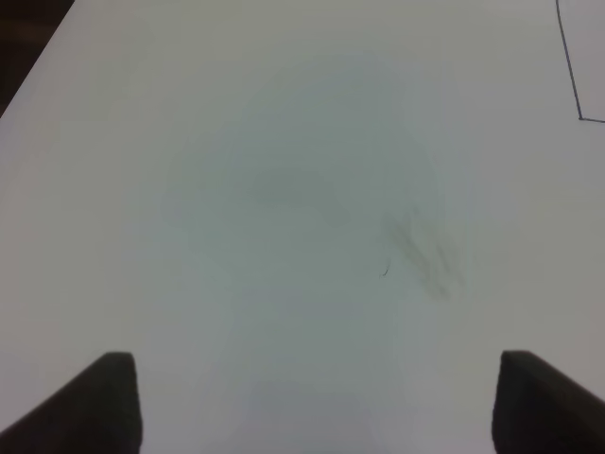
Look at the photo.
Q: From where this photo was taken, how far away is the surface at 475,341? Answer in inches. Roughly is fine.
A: I'd estimate 15 in.
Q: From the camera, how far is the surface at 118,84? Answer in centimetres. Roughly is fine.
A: Around 50 cm.
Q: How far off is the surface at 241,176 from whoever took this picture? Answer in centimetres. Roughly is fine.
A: 45 cm from the camera.
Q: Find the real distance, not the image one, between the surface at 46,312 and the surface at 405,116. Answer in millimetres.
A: Around 313 mm.
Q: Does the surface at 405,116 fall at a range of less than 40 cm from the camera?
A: Nope
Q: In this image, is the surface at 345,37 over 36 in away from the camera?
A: Nope
